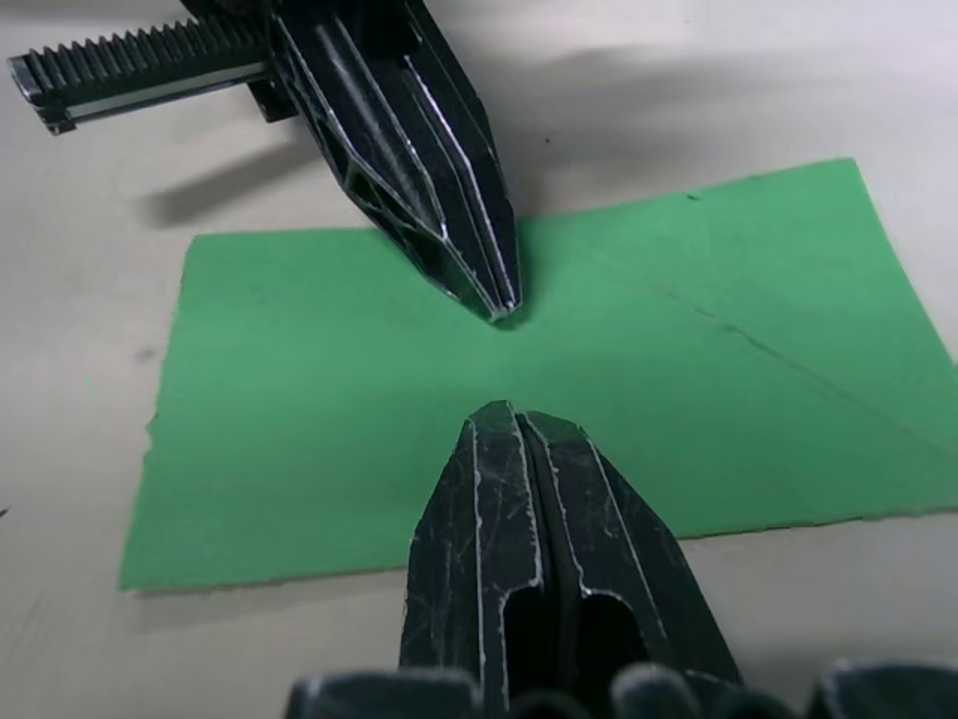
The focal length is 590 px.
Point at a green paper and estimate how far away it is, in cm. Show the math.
Location: (737, 337)
Edges: (158, 411), (933, 331)
Size in pixels = sqrt((933 - 158)**2 + (411 - 331)**2) = 779 px
Actual size ~ 15.6 cm
Depth = focal length * actual size / size in pixels = 590 * 15.6 / 779 = 11.8 cm
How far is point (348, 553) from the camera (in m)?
0.098
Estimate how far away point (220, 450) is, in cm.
10.9
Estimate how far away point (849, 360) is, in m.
0.115
